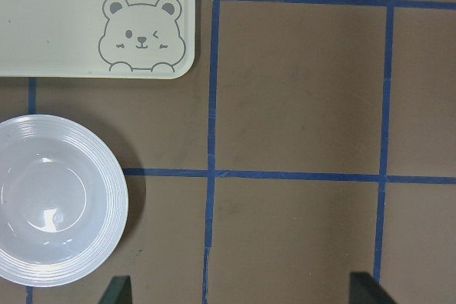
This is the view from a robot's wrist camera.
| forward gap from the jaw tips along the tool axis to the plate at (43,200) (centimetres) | 32 |
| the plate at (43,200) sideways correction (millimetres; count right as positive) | -242 |
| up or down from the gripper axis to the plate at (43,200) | down |
